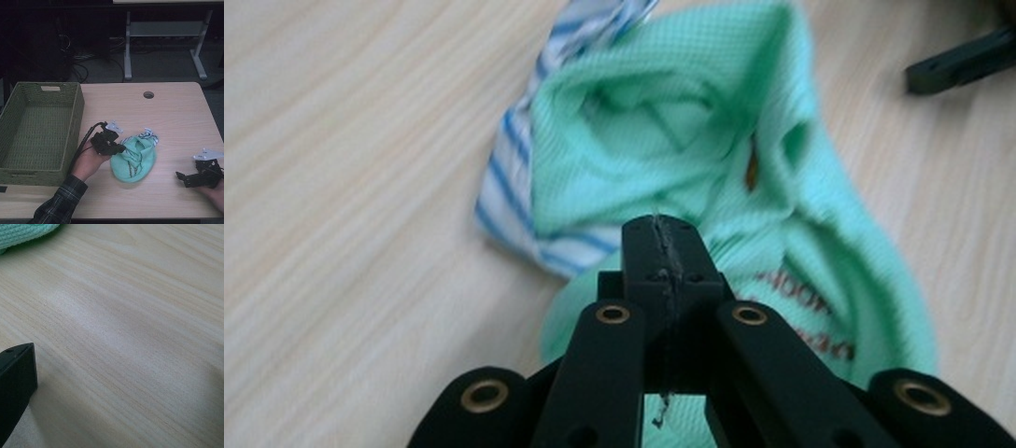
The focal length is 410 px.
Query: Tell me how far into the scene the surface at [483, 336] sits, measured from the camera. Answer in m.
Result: 0.149
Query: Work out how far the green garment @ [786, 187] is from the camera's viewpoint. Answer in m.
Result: 0.153
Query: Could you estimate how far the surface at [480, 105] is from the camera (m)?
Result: 0.186
